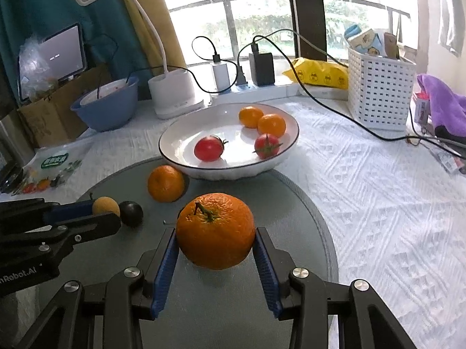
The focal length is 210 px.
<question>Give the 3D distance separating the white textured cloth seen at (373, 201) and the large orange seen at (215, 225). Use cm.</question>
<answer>17.3 cm</answer>
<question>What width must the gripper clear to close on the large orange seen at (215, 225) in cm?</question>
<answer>4.1 cm</answer>
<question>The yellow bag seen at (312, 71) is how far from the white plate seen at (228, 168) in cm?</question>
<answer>30.1 cm</answer>
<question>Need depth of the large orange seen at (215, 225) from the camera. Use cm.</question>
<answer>9.9 cm</answer>
